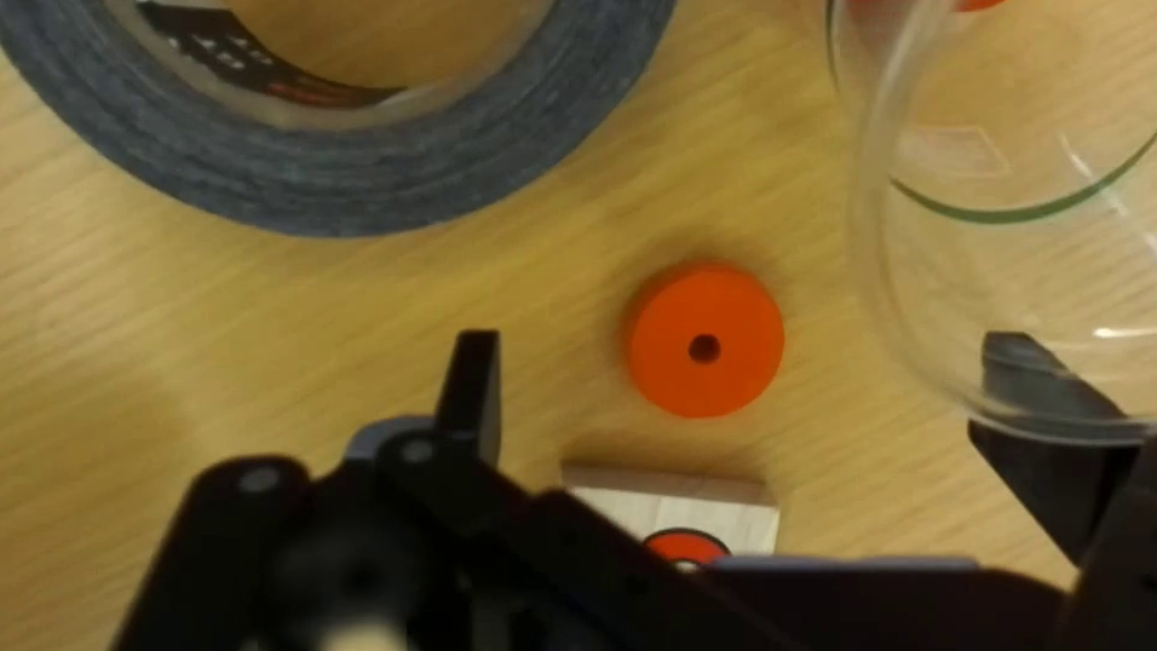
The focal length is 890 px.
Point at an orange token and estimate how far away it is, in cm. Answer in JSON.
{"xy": [706, 323], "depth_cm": 20.2}
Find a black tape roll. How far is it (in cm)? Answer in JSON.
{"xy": [308, 157], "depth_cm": 15.1}
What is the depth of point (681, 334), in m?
0.20
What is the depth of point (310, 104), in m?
0.15
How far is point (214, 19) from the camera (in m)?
0.18
